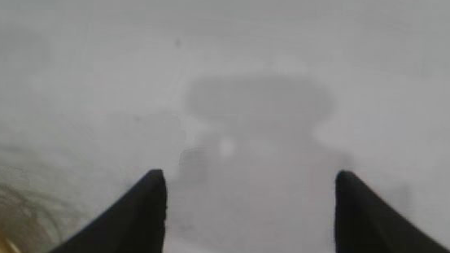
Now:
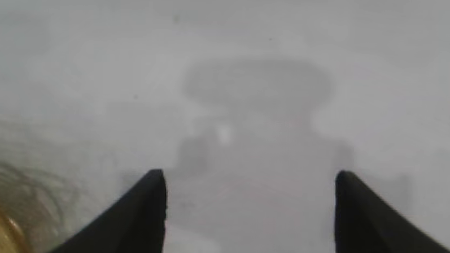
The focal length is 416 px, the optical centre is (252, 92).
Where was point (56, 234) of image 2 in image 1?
out of view
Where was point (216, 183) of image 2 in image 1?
[218, 198]
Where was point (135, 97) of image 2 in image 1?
[134, 115]
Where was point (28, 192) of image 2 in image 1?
[29, 215]
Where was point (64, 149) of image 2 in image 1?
[64, 169]
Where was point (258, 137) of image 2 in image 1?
[258, 150]
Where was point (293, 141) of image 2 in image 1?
[293, 154]
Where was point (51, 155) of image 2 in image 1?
[51, 177]
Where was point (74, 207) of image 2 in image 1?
[75, 228]
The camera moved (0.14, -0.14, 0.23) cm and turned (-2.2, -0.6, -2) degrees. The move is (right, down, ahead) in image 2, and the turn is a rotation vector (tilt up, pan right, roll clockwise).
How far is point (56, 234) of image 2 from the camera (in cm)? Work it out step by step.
In image 1: out of view, so can't triangulate
Depth ≈ 25.6 cm
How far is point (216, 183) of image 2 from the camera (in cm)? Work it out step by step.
In image 1: (218, 198)
Lens distortion: small
Corrected for the turn = (218, 198) rotated by (2.2, 0.6, 2) degrees = (219, 180)
Parallax in x = 219 - 216 = 3 px, too small to triangulate
Depth ≈ 25.8 cm
